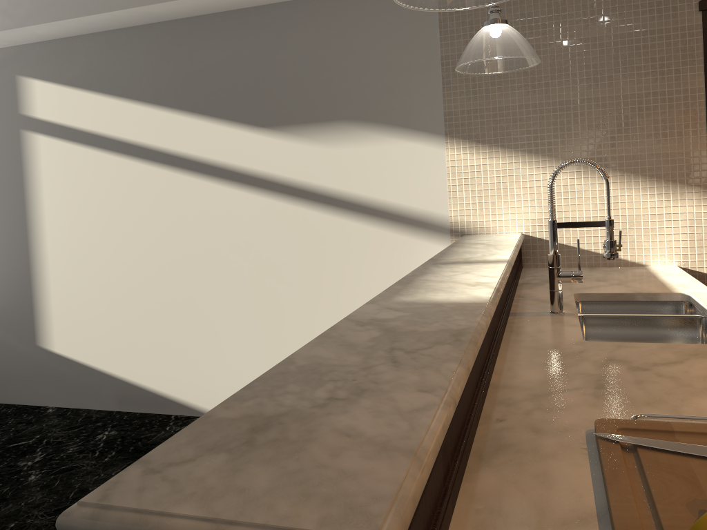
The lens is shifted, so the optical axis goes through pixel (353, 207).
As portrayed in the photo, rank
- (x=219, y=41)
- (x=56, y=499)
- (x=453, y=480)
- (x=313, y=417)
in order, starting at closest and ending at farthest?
(x=313, y=417), (x=453, y=480), (x=56, y=499), (x=219, y=41)

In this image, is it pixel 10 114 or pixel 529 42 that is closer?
pixel 529 42

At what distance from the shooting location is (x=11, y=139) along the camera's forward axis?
420cm

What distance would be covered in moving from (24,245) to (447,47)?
124 inches

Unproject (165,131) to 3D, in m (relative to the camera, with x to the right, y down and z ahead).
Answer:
(-1.18, -0.48, 3.83)

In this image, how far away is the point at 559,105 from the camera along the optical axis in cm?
311

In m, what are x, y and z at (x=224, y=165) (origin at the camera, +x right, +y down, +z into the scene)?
(-0.79, -0.25, 3.71)

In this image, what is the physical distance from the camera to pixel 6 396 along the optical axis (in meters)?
4.33

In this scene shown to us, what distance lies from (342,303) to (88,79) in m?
2.22

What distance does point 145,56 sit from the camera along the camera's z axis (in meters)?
3.85

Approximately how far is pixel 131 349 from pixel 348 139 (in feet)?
6.58

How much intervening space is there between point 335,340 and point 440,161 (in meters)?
2.27

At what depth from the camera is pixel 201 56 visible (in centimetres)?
372

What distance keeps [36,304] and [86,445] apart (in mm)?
1189

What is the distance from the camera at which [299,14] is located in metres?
3.52

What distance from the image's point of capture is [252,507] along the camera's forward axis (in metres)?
0.56

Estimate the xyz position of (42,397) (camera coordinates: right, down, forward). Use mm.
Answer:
(-2157, 1317, 4228)

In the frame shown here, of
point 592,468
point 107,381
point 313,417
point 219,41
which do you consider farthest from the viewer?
point 107,381

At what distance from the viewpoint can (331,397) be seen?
838mm

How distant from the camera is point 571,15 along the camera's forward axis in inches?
121

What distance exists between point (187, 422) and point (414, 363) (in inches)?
125

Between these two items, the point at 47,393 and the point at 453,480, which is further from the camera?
the point at 47,393

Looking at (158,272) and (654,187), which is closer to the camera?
(654,187)
